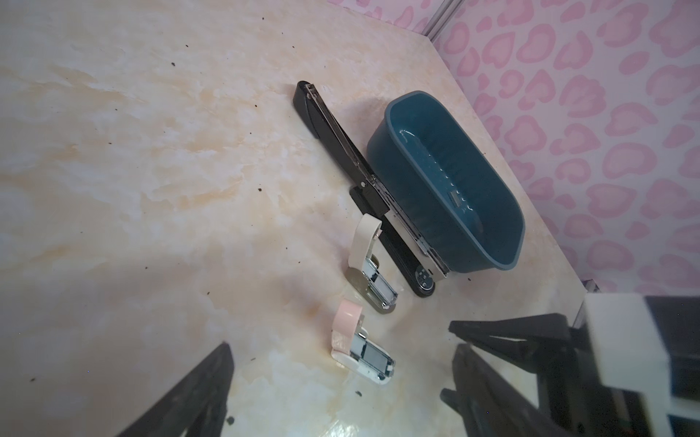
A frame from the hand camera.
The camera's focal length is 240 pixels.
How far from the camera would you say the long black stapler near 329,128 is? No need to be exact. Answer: around 11 in
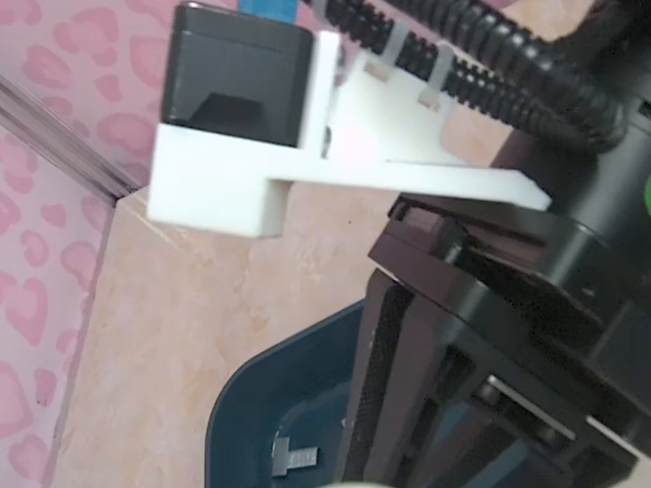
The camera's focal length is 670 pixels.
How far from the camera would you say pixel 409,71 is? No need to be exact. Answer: around 6 in
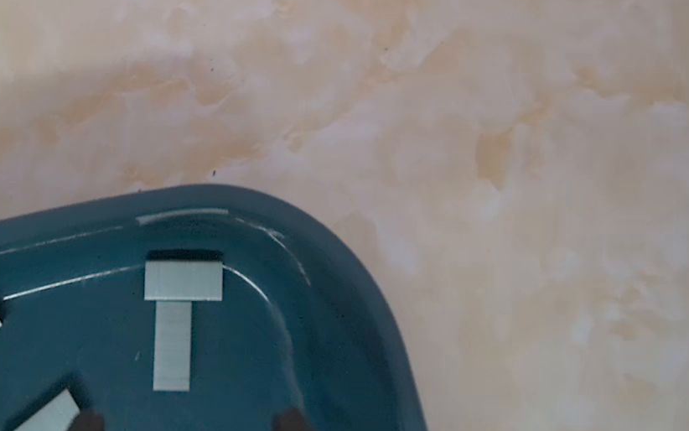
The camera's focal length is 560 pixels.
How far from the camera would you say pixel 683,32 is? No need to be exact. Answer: around 11 in
